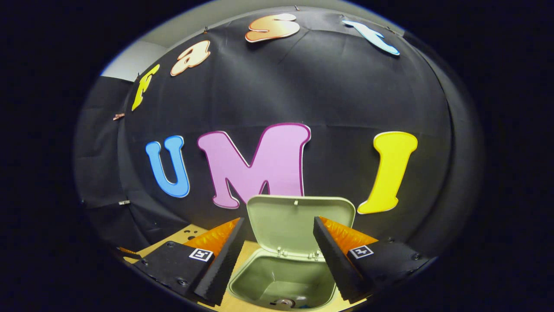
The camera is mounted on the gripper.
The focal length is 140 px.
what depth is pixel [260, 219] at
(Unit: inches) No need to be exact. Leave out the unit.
9
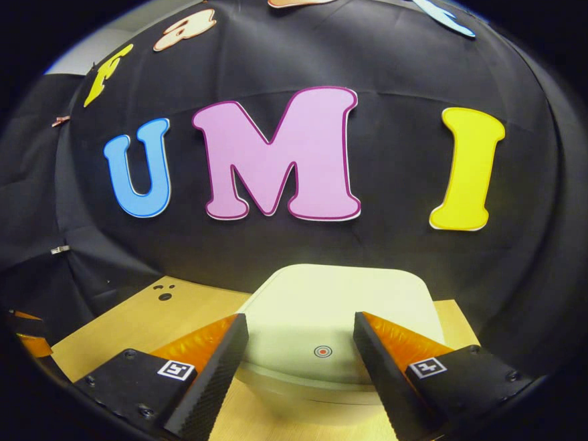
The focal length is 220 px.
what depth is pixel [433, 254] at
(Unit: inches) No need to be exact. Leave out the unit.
16
